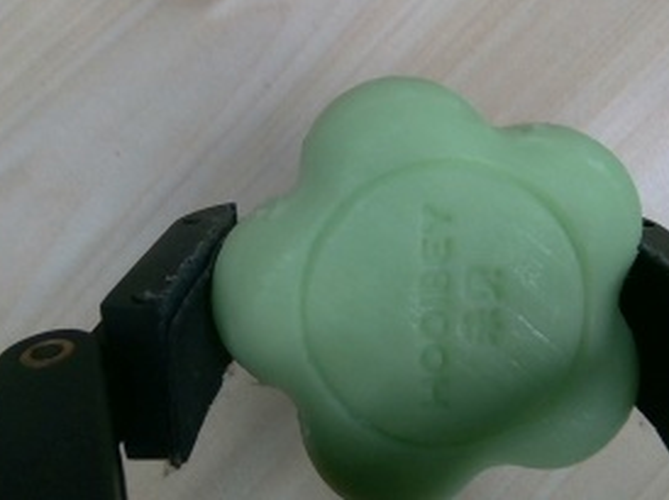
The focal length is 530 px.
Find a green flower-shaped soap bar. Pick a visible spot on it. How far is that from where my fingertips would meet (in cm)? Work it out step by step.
Where the fingertips would meet: at (409, 242), depth ≈ 11.4 cm
Green flower-shaped soap bar: at (418, 281), depth ≈ 7.0 cm
Forward = object depth - fingertip depth = 7.0 - 11.4 = -4.4 cm
Right of the fingertips ≈ -0.2 cm
Down from the fingertips ≈ 0.2 cm
Distance = sqrt(forward^2 + right^2 + down^2) = sqrt((-4.4)^2 + (-0.2)^2 + 0.2^2) = 4.4 cm
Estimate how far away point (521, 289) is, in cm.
7.0
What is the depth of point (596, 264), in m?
0.074
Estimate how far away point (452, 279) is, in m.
0.070
